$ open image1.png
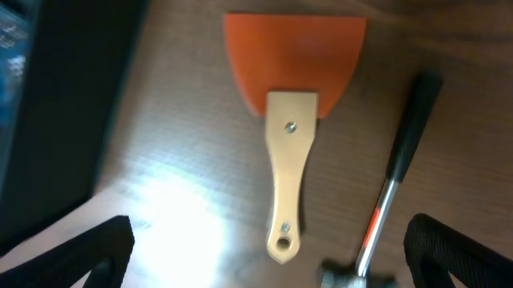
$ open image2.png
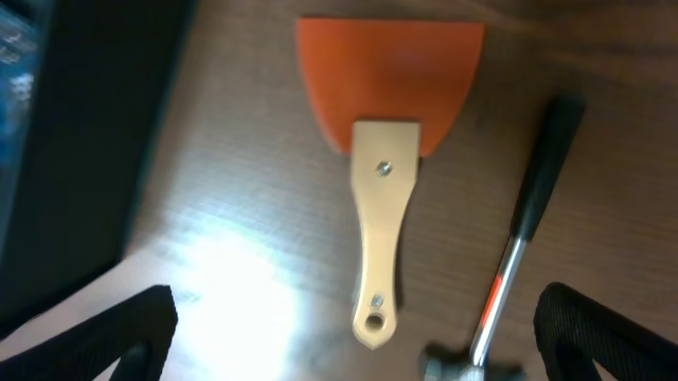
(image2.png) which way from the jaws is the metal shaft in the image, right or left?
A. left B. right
B
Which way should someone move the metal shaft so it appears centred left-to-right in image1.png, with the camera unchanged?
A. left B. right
A
